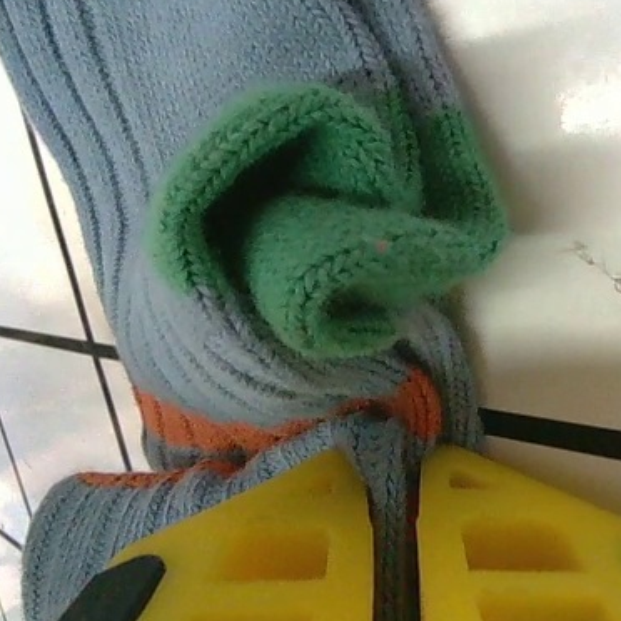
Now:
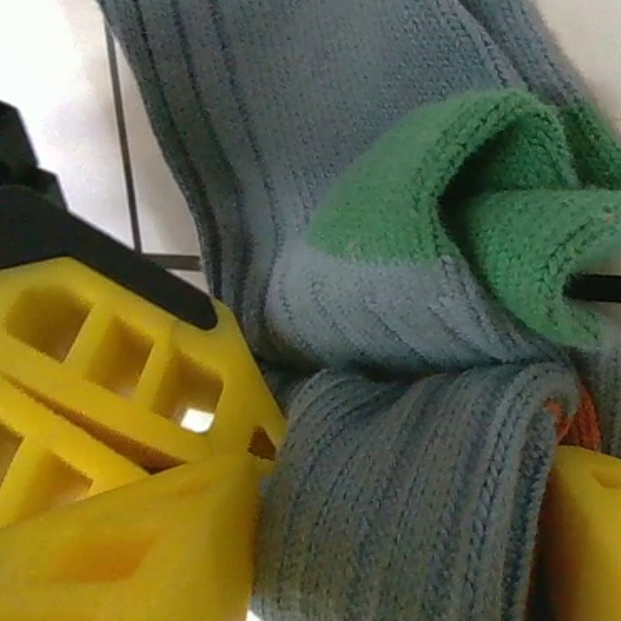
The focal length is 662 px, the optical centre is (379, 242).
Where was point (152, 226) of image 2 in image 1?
[99, 315]
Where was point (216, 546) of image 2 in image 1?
on the gripper
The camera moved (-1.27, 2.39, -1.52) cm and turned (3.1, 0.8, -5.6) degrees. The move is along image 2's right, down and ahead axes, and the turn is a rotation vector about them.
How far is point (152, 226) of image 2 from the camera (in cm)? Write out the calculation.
Same point in image 1: (99, 315)
Lens distortion: small
Without the rotation = (99, 315) rotated by (-3.1, -0.8, 5.6) degrees = (79, 323)
Parallax in y = 323 - 226 = 97 px
Pixels from centre = 323 - 242 = 81 px
Depth = (focal length × move down - pixels from centre × move ahead) / parallax = (662 × 2.39 - 81 × (-1.52)) / 97 = (1582.18 - (-123.12)) / 97 = 1705.3 / 97 = 17.6 cm
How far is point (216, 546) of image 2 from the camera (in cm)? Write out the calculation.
Same point in image 1: it moves with the camera, so can't triangulate
Depth ≈ 7.5 cm
